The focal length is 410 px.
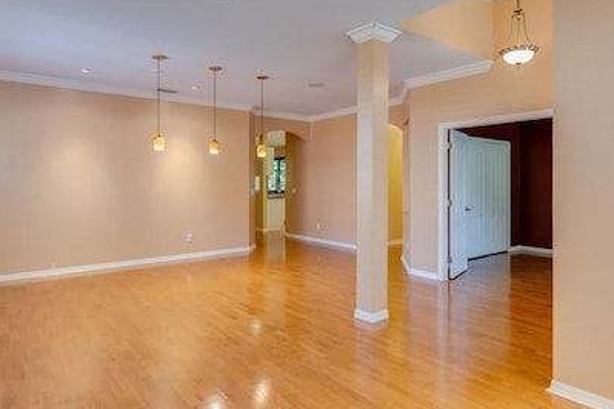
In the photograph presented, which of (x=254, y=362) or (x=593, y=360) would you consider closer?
(x=593, y=360)

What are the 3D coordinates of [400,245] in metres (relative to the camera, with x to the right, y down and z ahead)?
(2.10, 0.88, 9.25)

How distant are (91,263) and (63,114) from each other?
7.70 feet

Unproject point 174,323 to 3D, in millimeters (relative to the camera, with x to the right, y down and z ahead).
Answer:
(-1350, 1202, 4357)

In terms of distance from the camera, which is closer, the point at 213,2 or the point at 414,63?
the point at 213,2

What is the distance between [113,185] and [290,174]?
4646mm

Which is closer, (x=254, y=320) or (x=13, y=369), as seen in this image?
(x=13, y=369)

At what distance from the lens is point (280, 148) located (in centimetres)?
1260

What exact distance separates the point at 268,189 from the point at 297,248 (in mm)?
3253

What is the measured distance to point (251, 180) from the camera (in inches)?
335

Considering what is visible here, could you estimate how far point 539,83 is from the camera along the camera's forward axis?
187 inches

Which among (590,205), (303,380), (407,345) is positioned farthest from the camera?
(407,345)

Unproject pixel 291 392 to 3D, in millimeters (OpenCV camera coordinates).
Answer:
(-103, 1291, 2963)

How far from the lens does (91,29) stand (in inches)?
162

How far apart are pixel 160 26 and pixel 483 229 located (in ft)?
21.2

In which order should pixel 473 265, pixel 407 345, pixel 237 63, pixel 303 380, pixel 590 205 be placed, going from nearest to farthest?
pixel 590 205
pixel 303 380
pixel 407 345
pixel 237 63
pixel 473 265

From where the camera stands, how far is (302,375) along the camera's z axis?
10.5 feet

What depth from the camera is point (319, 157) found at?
31.1 ft

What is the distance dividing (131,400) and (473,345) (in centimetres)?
280

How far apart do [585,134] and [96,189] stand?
6.52 metres

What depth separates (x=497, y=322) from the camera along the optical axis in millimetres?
4368

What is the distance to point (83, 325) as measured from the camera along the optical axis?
4.34m

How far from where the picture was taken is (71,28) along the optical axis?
4.07 m
